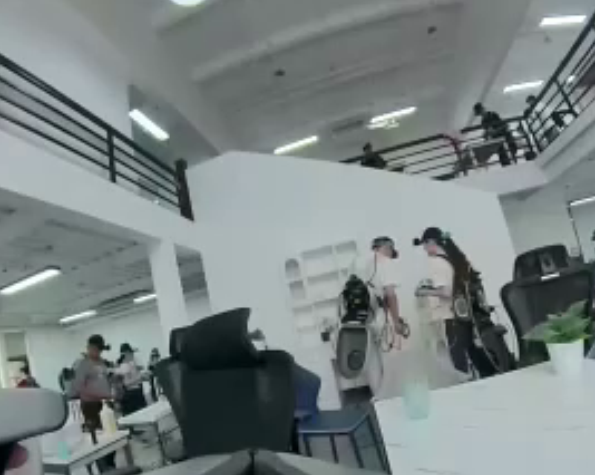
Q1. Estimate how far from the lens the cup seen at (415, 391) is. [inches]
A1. 31.0 inches

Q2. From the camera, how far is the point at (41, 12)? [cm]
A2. 273.4 centimetres

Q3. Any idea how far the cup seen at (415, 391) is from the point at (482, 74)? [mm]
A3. 6998 millimetres

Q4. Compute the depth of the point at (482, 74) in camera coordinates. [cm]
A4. 591.8 centimetres

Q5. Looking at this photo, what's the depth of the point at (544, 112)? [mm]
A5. 4989 millimetres

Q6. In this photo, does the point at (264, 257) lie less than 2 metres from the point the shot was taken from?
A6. no

